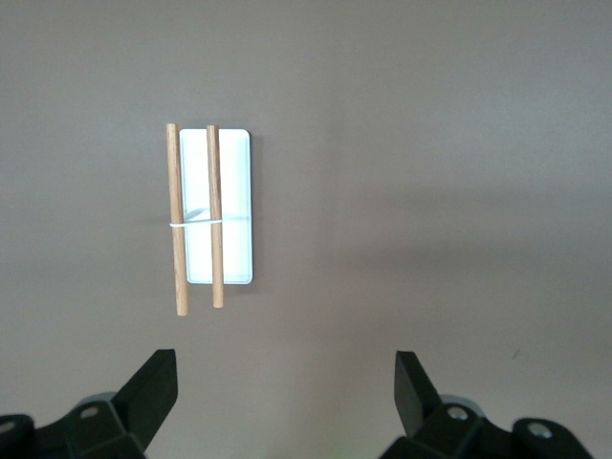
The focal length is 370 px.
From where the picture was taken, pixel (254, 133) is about 56 centimetres away.
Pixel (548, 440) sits 9 centimetres from the camera.
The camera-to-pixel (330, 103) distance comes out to 55 centimetres.
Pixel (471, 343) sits 63 centimetres from the camera.
